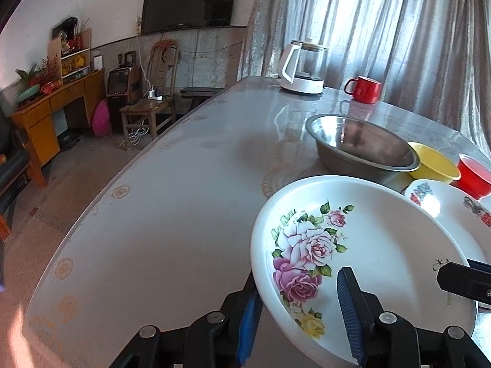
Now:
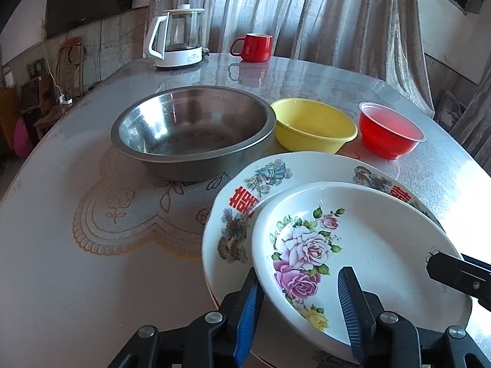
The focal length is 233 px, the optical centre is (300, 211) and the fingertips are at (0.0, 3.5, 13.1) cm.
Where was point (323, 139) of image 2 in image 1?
[443, 176]
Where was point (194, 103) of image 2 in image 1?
[359, 131]
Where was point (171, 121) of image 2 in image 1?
[338, 139]
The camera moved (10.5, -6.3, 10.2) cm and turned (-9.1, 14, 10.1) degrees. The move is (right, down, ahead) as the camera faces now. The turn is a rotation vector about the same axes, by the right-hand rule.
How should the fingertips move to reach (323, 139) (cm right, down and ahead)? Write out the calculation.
In image 1: (443, 176)
Lens distortion: too large to triangulate
Depth ≈ 24.3 cm
Right of the camera ≈ 2.4 cm
Down from the camera ≈ -7.7 cm
From the fingertips = (right, down, depth) - fingertips = (2.4, -7.7, 24.3) - (0.0, 3.5, 13.1) = (2.4, -11.2, 11.2) cm
Would closing now pinch that exact spot? no
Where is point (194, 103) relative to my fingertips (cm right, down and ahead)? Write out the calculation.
In image 1: (359, 131)
Lens distortion: too large to triangulate
Depth ≈ 24.1 cm
Right of the camera ≈ -13.0 cm
Down from the camera ≈ -13.2 cm
From the fingertips = (right, down, depth) - fingertips = (-13.0, -13.2, 24.1) - (0.0, 3.5, 13.1) = (-13.0, -16.7, 11.0) cm
Would closing now pinch that exact spot? no
